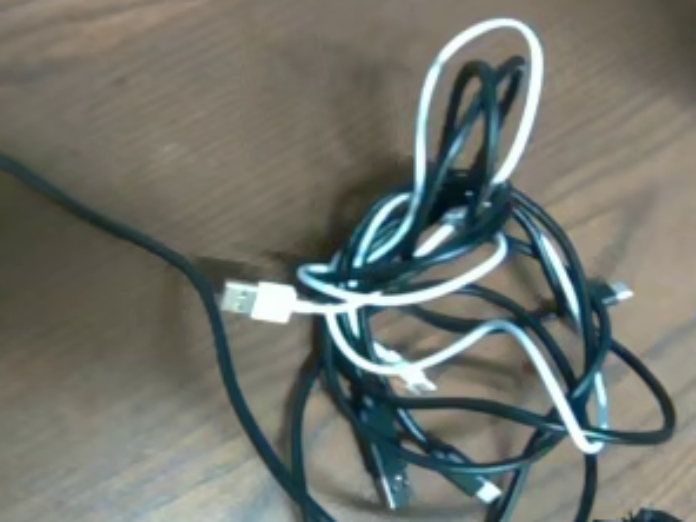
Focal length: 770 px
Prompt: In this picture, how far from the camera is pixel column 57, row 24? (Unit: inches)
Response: 12.4 inches

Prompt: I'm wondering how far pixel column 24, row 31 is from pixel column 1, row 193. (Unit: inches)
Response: 2.9 inches

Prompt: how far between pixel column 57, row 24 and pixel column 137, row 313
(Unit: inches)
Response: 5.1 inches

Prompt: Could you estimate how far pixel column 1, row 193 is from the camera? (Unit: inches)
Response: 11.3 inches

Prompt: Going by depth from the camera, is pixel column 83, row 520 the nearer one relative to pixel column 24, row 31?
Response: Yes

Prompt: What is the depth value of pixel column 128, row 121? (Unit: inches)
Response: 12.3 inches

